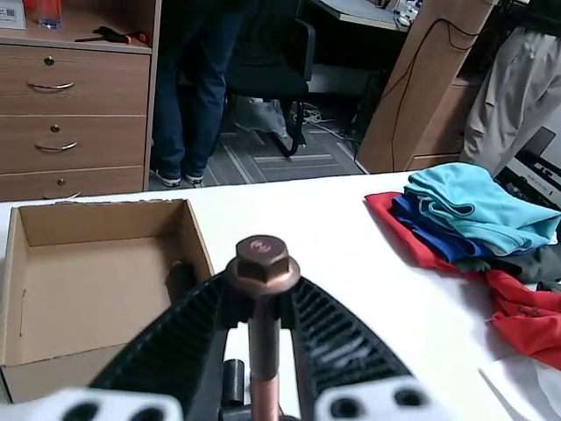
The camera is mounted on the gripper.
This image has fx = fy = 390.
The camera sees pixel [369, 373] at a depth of 85 mm.
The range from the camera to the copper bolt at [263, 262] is 115 mm.
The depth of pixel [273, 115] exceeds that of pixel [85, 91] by 1286 mm.
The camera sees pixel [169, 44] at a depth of 1274 mm.
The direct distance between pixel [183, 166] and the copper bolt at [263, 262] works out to 1655 mm.
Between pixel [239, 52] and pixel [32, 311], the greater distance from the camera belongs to pixel [239, 52].
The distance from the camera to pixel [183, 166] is 1703 mm.
